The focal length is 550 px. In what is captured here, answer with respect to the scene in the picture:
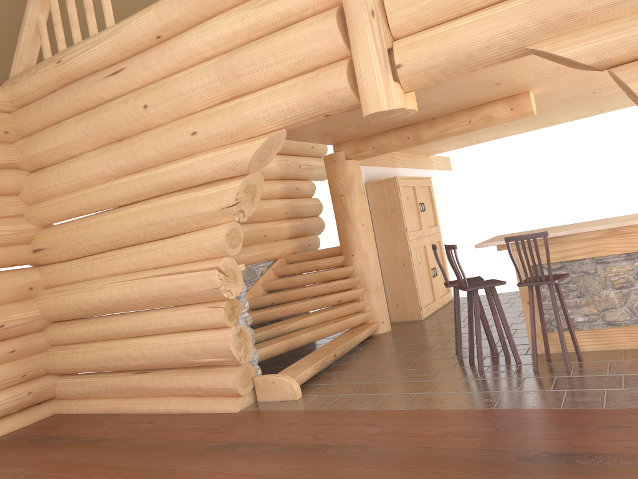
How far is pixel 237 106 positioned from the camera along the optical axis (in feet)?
18.0

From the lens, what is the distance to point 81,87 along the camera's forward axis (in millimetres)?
6601

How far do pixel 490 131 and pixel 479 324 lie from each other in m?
5.84

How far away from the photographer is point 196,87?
5705mm

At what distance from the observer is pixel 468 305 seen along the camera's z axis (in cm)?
592

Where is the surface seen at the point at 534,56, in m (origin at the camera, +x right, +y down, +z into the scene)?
(2.16, -1.84, 5.55)

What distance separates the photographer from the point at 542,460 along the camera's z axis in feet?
11.5

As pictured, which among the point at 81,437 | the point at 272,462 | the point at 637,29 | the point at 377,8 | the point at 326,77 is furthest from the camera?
the point at 81,437

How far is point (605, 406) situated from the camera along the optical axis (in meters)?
4.16

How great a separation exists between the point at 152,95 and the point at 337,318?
4.14 metres

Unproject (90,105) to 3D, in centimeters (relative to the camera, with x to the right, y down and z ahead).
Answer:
(-277, -162, 670)

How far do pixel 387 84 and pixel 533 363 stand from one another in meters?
2.97

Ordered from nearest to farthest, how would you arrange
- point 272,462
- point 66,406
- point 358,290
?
1. point 272,462
2. point 66,406
3. point 358,290

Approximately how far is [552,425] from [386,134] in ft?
17.1

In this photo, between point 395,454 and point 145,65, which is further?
point 145,65

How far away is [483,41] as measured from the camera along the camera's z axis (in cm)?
428

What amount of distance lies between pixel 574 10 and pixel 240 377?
452cm

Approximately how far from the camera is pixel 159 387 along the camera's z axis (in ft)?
20.9

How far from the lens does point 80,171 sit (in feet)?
21.9

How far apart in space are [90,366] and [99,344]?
1.03 ft

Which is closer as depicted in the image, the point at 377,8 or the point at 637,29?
the point at 637,29

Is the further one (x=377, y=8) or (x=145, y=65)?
(x=145, y=65)

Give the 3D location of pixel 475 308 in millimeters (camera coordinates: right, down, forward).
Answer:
(1617, 710, 5702)
